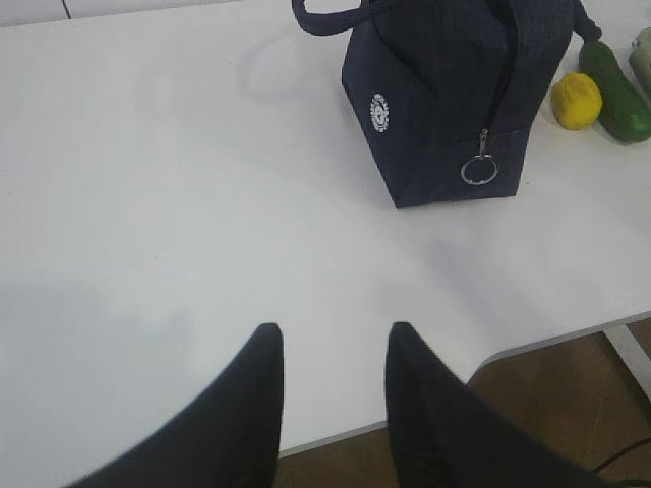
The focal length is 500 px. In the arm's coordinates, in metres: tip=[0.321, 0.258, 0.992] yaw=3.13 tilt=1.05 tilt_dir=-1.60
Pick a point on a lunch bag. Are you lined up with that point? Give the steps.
Lunch bag: at (448, 92)
Going straight down, the gripper lands: below the picture
Gap right in the picture ≈ 0.082 m
Gap up in the picture ≈ 0.243 m
Picture right, in the arm's axes = (cos(yaw), sin(yaw)) = (cos(3.13), sin(3.13)) = (-1.000, 0.012)
Picture up, in the arm's axes = (-sin(yaw), cos(yaw)) = (-0.012, -1.000)
Move = gap right × picture right + gap up × picture up = 0.082 × (-1.000, 0.012) + 0.243 × (-0.012, -1.000) = (-0.085, -0.242) m
New position = tip + move = (0.321, 0.258) + (-0.085, -0.242) = (0.236, 0.016) m
Distance to move = √((-0.085)² + (-0.242)²) = 0.256 m
Lined up (within 0.02 m)? 0.256 ≥ 0.02, so no
